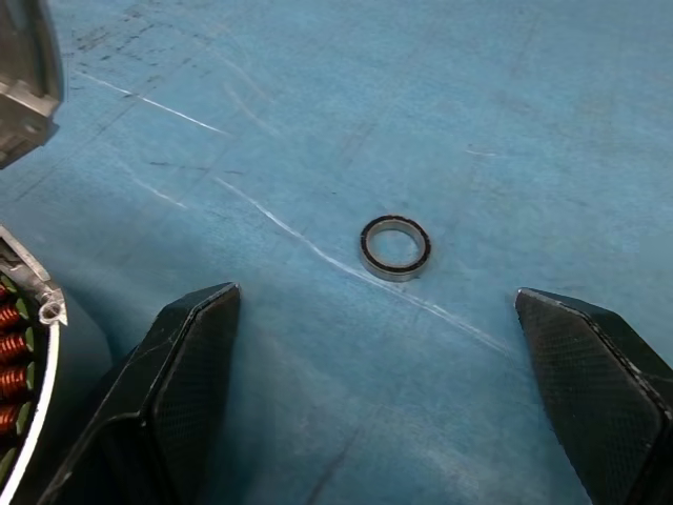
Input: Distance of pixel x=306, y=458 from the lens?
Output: 8.6 centimeters
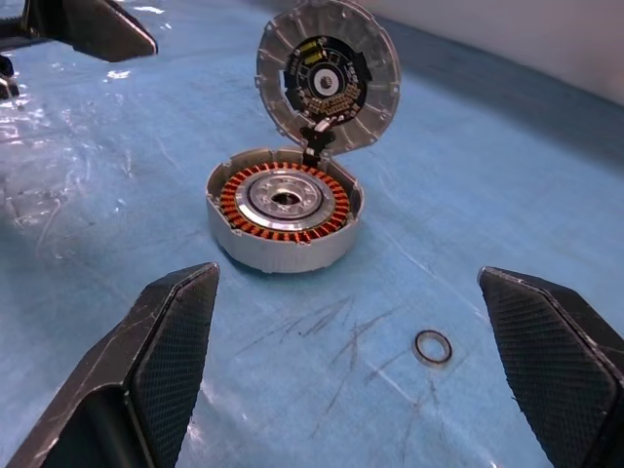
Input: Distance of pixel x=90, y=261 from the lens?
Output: 22.3 centimeters
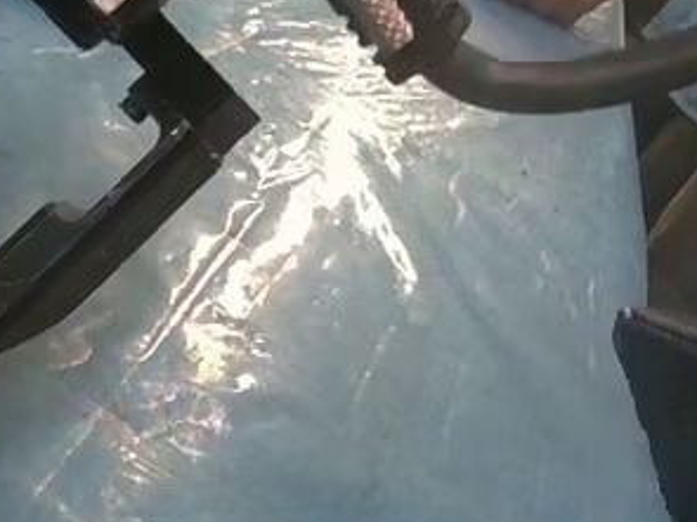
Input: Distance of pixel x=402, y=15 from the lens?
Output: 10.7 centimeters
